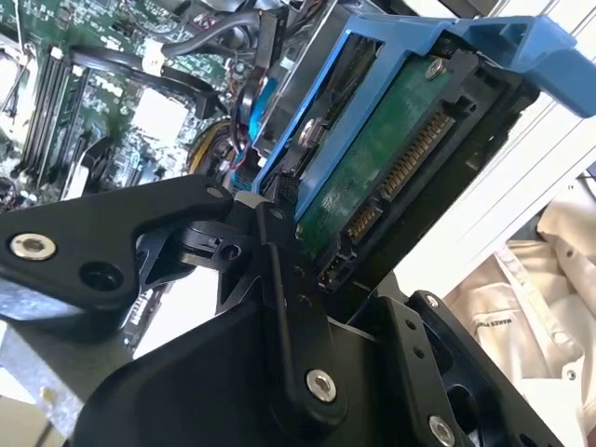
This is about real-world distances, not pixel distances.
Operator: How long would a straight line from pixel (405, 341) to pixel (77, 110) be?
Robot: around 40.1 centimetres
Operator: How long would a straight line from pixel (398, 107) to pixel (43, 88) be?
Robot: around 38.3 centimetres
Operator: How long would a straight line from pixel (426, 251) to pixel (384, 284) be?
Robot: around 40.9 centimetres
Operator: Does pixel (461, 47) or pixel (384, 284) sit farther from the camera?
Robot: pixel (384, 284)
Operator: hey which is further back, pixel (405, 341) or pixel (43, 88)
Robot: pixel (43, 88)
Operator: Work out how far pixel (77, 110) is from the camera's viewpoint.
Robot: around 36.9 centimetres
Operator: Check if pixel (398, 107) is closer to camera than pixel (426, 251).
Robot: yes
